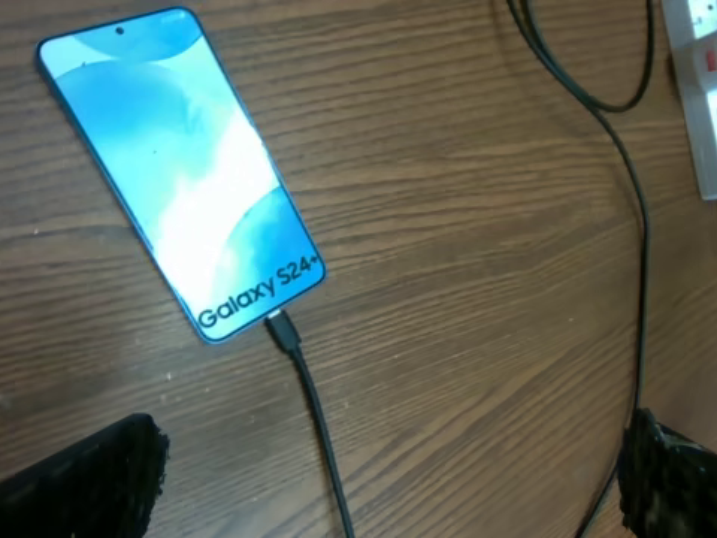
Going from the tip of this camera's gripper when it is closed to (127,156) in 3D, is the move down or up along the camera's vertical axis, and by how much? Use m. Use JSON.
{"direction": "up", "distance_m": 0.087}

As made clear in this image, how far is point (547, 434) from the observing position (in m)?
0.354

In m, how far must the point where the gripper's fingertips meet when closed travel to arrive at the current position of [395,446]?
0.219

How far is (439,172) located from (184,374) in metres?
0.197

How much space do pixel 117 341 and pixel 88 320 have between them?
0.016 metres

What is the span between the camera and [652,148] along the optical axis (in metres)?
0.424

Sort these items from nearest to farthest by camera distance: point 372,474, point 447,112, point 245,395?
point 245,395 → point 372,474 → point 447,112

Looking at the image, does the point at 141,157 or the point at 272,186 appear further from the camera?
the point at 272,186

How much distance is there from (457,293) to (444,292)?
11mm

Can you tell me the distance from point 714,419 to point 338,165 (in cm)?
45.1

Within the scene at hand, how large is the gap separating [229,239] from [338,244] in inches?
2.51

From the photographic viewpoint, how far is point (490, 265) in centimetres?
33.7

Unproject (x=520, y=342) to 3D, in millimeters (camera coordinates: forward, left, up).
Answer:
(346, -119, -54)

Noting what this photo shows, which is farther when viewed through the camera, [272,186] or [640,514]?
[272,186]

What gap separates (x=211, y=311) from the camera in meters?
0.250

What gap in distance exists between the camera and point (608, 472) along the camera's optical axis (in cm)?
38.1

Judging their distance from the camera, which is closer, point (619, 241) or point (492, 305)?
point (492, 305)

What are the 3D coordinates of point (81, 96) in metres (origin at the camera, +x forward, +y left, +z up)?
(0.231, 0.126, 0.079)

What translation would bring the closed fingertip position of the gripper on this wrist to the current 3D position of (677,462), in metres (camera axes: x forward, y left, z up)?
(-0.021, -0.044, 0.003)

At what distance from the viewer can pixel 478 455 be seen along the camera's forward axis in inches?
12.83

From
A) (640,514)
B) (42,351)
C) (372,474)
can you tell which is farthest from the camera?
(372,474)

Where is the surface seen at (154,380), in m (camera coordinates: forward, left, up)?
(0.245, 0.099, -0.054)

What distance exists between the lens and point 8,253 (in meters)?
0.223

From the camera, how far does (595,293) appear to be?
1.253 feet

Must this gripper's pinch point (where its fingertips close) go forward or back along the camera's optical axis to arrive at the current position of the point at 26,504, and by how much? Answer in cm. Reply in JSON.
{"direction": "back", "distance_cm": 2.8}

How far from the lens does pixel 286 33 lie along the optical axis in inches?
11.05

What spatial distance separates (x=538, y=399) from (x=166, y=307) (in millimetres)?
262
